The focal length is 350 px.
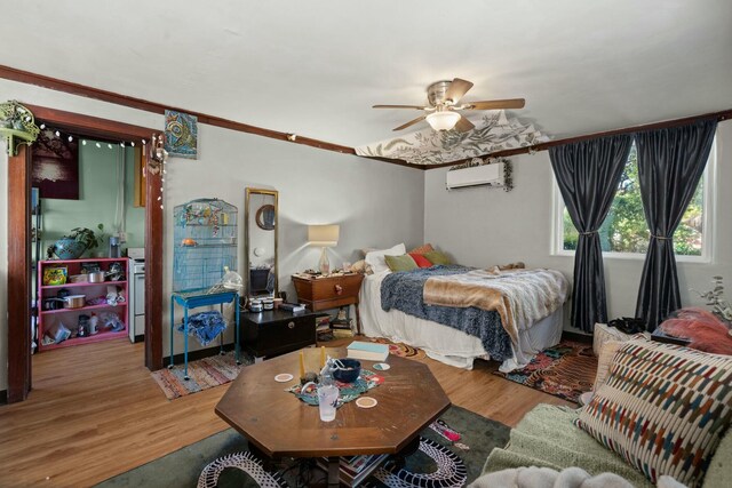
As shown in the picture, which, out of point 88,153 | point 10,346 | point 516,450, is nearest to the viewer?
point 516,450

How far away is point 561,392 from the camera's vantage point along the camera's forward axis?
268 centimetres

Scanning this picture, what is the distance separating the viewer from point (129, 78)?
8.38 feet

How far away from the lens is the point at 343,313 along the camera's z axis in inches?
171

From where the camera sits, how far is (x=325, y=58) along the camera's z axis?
7.39 ft

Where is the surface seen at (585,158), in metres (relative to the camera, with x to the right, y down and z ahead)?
(2.49, -0.98, 3.96)

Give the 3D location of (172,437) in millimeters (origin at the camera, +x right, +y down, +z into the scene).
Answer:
(-1172, 1169, 2102)

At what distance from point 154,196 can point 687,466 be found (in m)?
3.64

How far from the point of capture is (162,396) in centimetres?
262

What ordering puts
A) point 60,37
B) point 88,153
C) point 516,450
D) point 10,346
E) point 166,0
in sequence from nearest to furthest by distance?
point 516,450
point 166,0
point 60,37
point 10,346
point 88,153

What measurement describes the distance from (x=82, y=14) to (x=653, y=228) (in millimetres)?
4826

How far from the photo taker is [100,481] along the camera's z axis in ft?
5.64

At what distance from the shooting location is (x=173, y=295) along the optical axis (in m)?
3.21

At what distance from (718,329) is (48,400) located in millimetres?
4520

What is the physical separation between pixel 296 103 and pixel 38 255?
3.33 metres

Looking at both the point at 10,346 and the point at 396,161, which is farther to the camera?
the point at 396,161

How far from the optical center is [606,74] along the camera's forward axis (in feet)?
8.07

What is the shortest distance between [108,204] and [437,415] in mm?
4698

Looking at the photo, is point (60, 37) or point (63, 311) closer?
point (60, 37)

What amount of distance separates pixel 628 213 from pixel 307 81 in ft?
12.0

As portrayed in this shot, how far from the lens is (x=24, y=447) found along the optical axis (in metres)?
1.98

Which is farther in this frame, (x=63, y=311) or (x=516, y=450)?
(x=63, y=311)

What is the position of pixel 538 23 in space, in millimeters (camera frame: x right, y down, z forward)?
(917, -1176, 1853)
